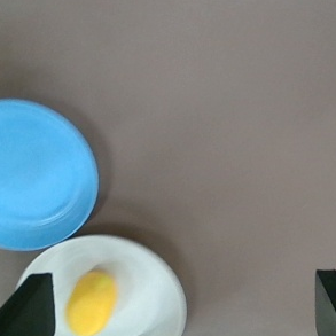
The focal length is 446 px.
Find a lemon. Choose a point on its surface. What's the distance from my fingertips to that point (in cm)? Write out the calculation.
Where the fingertips would meet: pixel (184, 278), depth ≈ 16.4 cm
Lemon: pixel (92, 303), depth ≈ 53.9 cm
Ahead = object depth − fingertip depth = 53.9 − 16.4 = 37.5 cm
Right of the fingertips ≈ -13.8 cm
Down from the fingertips ≈ 16.9 cm
Total distance = √(ahead² + right² + down²) = √(37.5² + (-13.8)² + 16.9²) = 43.4 cm
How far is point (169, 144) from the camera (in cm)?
55.6
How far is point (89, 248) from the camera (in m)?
0.583
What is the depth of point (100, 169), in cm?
56.1
